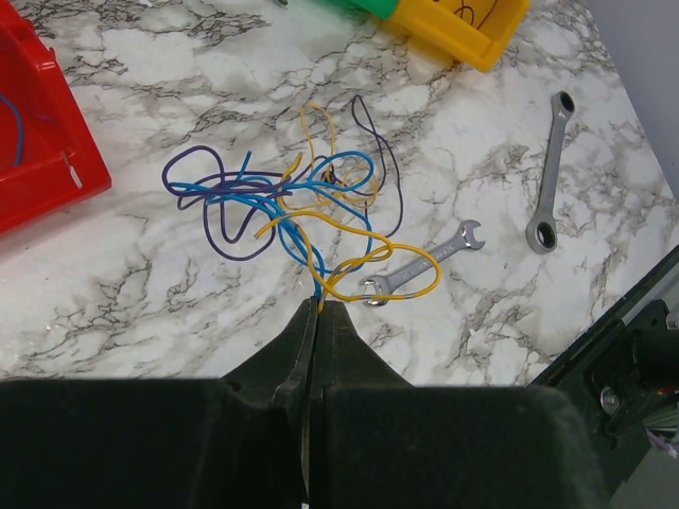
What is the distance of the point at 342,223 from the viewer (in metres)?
0.32

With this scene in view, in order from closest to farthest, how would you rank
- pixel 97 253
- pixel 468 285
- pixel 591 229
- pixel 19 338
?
pixel 19 338 < pixel 97 253 < pixel 468 285 < pixel 591 229

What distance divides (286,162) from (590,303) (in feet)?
1.21

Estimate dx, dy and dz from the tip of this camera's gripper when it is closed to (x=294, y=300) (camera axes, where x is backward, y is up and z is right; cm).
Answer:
(-14.2, -1.0, -2.7)

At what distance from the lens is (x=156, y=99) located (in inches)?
10.86

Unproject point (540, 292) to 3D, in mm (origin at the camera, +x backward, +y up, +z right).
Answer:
(-422, -33, 202)

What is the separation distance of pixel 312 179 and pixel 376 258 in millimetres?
79

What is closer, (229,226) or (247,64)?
(229,226)

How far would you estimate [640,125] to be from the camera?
61.9 centimetres

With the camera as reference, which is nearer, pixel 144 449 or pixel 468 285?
pixel 144 449

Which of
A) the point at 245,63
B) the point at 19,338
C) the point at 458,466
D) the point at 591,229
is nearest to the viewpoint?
the point at 458,466

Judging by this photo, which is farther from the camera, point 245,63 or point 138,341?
point 245,63

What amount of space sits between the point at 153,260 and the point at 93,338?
2.15 inches

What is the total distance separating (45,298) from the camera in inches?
8.76

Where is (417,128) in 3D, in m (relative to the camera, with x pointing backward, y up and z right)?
(-0.387, 0.122, 0.070)

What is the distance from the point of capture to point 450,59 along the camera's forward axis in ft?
1.43

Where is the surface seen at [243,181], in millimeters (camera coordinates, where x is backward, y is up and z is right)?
(-283, 53, -67)

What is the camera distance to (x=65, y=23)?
258 mm

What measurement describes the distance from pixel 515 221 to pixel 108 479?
447mm

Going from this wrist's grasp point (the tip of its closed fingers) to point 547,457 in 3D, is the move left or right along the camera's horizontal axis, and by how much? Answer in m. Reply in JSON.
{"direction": "right", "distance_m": 0.021}

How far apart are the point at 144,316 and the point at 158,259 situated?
36 millimetres

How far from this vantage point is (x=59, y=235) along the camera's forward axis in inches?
9.13

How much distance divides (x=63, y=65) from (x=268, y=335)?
211 mm

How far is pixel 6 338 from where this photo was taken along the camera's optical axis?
0.21 m

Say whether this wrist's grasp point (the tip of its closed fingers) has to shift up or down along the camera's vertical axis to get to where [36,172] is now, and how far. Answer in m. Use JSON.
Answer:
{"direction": "up", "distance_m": 0.060}

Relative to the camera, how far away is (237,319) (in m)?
0.27

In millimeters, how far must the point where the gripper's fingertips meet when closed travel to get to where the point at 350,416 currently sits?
119
